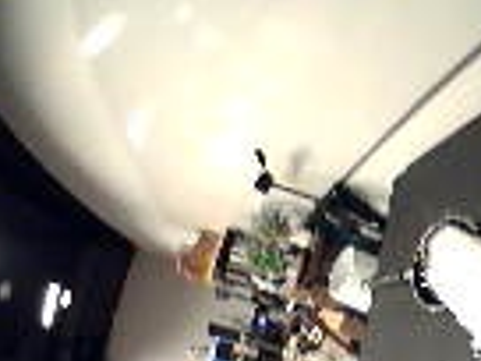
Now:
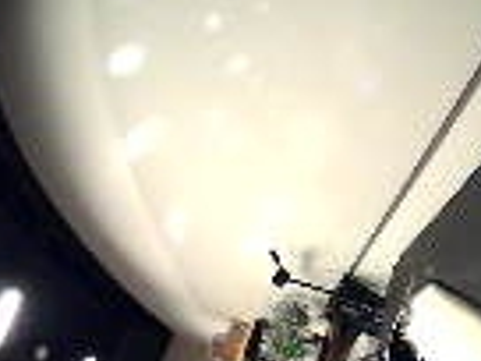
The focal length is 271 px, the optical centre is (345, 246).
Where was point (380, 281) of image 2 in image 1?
[374, 193]
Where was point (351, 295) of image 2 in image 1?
[340, 205]
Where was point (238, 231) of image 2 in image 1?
[216, 128]
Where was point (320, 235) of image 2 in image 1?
[317, 135]
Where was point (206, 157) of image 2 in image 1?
[187, 34]
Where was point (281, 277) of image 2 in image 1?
[263, 182]
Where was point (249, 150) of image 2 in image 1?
[245, 23]
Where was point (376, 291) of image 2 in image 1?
[368, 203]
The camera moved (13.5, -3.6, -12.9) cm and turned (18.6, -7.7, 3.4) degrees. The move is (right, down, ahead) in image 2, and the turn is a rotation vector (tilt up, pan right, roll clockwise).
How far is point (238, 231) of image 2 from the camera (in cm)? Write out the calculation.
Same point in image 1: (216, 128)
Lens distortion: too large to triangulate
Estimated depth ≈ 141.1 cm
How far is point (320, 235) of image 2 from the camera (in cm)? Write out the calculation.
Same point in image 1: (317, 135)
Lens distortion: too large to triangulate
Estimated depth ≈ 124.1 cm
